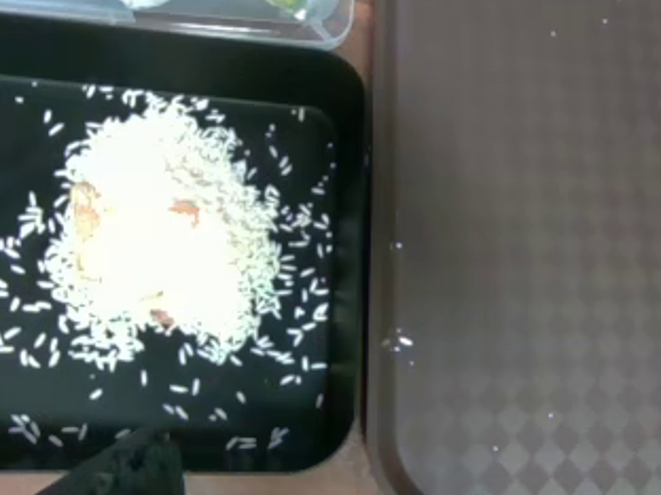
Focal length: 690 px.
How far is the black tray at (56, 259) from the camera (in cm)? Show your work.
Real size ≈ 19.2 cm
Edge pixels: (56, 22), (56, 466)
Size in pixels = 466 − 22 = 444 px
Depth = focal length × real size / size in pixels = 690 × 19.2 / 444 = 29.8 cm
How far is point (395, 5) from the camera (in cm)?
38.2
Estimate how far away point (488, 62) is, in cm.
38.5
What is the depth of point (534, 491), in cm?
31.6
